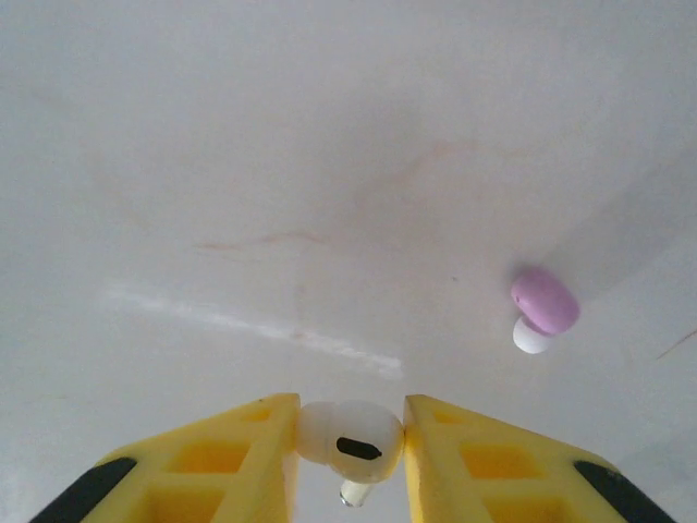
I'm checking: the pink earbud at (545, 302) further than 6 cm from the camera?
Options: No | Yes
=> Yes
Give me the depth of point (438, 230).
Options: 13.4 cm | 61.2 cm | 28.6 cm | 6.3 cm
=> 13.4 cm
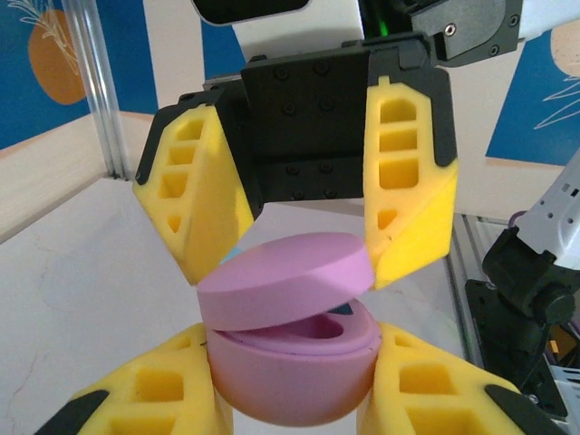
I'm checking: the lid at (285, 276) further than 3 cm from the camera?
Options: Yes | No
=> Yes
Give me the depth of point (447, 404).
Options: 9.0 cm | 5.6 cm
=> 5.6 cm
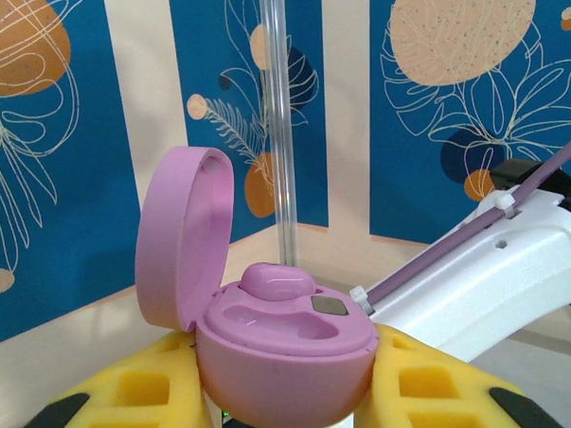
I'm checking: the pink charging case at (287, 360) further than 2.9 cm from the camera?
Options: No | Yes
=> Yes
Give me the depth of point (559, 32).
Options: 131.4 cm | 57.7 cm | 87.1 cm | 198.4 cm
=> 57.7 cm
